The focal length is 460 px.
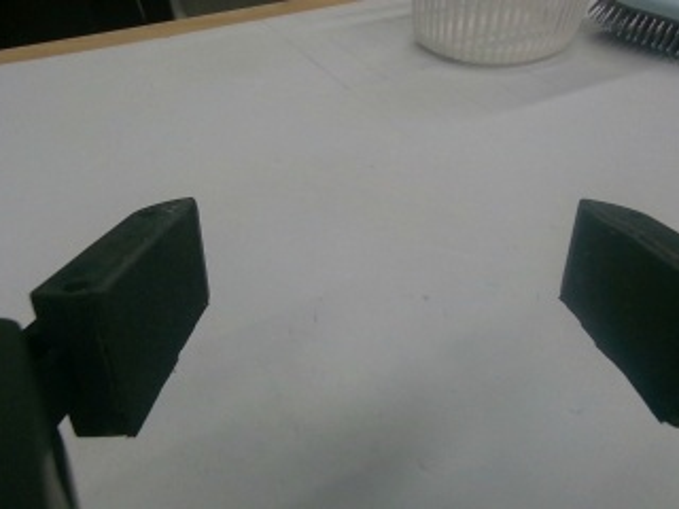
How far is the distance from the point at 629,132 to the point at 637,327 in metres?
0.22

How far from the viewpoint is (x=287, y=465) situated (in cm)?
12.9

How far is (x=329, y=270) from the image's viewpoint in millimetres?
183

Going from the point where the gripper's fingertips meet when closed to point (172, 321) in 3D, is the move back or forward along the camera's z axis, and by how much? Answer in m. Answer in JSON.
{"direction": "back", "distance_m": 0.018}

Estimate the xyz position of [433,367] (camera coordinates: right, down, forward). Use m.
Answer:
(0.031, 0.037, 0.150)

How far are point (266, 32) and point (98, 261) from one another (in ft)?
1.15

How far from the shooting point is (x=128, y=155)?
0.25 meters

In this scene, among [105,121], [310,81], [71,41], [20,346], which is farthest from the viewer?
[71,41]

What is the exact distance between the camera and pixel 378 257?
0.614 ft

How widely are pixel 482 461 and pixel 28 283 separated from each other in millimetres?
175

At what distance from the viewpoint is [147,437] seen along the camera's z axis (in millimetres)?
137

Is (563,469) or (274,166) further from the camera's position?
(274,166)

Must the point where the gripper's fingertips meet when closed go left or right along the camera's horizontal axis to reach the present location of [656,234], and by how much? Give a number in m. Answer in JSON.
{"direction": "right", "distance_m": 0.047}

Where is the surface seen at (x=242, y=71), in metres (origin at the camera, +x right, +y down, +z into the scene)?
(-0.066, -0.127, 0.322)

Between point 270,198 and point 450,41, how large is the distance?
18.7 centimetres

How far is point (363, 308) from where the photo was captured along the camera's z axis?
0.17 m

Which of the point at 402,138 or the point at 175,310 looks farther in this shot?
the point at 402,138

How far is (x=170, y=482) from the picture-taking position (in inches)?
5.01

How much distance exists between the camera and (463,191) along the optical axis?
0.22 meters

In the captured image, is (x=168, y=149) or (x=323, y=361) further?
(x=168, y=149)

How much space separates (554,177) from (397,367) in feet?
0.45

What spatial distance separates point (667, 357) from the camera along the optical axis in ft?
0.24

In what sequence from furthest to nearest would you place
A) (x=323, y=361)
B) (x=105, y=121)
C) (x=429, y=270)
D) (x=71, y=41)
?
(x=71, y=41) → (x=105, y=121) → (x=429, y=270) → (x=323, y=361)

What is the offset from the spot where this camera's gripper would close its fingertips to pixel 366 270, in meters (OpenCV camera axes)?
(0.000, 0.011, 0.075)

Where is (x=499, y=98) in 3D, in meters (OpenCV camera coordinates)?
(0.101, -0.098, 0.284)

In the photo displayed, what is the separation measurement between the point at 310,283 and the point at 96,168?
138mm

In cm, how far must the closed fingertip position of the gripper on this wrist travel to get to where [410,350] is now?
6.2
